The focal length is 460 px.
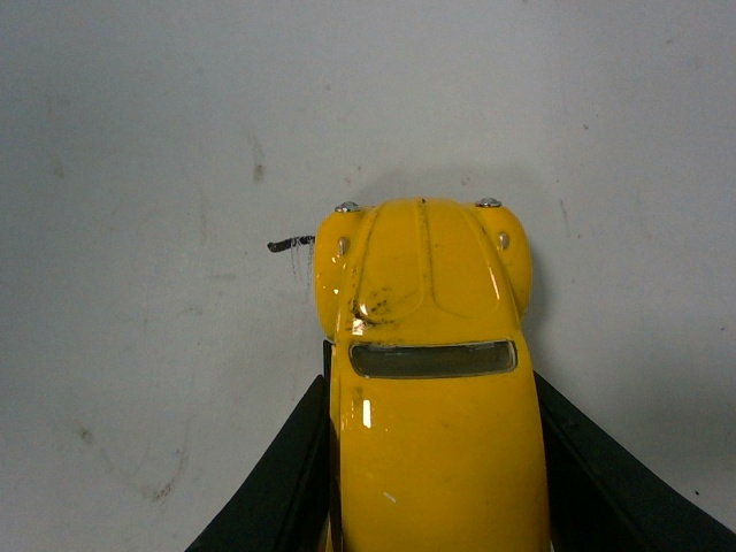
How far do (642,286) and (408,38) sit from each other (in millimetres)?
101

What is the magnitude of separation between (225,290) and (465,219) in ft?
0.210

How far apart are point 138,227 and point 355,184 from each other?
0.195ft

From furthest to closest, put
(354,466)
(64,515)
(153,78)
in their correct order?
(153,78) > (64,515) > (354,466)

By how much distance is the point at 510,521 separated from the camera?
0.237ft

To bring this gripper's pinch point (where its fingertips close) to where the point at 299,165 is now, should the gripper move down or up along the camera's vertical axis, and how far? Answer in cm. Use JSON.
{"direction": "up", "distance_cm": 5.6}

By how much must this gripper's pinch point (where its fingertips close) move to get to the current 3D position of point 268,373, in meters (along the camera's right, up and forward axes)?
(-0.033, -0.001, 0.015)

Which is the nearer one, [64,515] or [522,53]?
[64,515]

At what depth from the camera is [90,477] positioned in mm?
109

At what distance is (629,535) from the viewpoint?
6.2 centimetres

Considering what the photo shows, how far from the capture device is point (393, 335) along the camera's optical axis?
8.8cm

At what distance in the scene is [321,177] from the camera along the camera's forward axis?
0.130 m

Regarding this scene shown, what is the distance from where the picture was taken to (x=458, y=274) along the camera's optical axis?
0.092m

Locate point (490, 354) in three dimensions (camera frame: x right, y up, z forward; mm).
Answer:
(23, -14, 85)

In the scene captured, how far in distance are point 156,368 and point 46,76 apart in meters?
0.093

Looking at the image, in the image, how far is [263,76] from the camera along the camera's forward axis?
134 millimetres

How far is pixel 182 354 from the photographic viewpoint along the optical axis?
11.3 cm

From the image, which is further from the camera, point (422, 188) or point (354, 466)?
point (422, 188)

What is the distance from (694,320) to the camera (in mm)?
123

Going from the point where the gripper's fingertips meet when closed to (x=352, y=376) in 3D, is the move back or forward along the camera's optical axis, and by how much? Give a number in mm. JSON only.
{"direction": "back", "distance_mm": 21}

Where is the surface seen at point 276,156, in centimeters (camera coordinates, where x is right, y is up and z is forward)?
(-2.6, 3.5, 13.0)

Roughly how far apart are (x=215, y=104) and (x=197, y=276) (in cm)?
5.1

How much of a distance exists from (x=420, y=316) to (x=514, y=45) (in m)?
0.103

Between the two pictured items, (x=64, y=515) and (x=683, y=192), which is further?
(x=683, y=192)

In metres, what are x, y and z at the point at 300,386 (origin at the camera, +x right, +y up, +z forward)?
(-0.017, -0.027, 0.116)

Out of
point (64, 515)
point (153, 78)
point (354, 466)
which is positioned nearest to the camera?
point (354, 466)

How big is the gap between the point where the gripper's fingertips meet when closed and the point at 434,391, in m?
0.023
